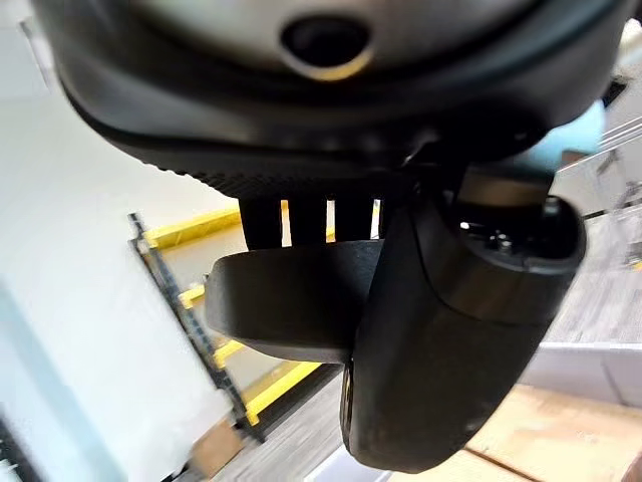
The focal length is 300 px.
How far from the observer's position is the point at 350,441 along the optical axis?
0.092m

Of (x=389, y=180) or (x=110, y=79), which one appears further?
(x=389, y=180)

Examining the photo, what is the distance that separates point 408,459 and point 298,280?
0.059 m

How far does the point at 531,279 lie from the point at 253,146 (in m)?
0.059

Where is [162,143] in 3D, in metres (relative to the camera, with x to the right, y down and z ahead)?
(-0.035, -0.022, 0.060)

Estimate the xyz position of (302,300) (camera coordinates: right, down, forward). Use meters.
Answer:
(-0.010, 0.014, 0.091)

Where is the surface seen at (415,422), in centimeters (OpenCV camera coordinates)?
(2.1, 4.3, 7.8)

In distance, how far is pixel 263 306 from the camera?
0.092 metres

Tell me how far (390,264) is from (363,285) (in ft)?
0.052

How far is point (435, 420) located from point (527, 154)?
0.212 feet

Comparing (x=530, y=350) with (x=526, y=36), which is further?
(x=530, y=350)

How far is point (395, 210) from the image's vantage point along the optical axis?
0.236 ft

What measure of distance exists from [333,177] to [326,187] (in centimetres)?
1.3

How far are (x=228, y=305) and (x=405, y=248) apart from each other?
0.195 ft

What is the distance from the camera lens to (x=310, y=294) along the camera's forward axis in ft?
0.298

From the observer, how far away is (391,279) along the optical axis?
7.3cm

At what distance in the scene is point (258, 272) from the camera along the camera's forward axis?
0.313 ft

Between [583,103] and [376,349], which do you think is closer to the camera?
[583,103]

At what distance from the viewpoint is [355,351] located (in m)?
0.085

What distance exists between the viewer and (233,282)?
0.097m

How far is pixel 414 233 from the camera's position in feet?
0.214
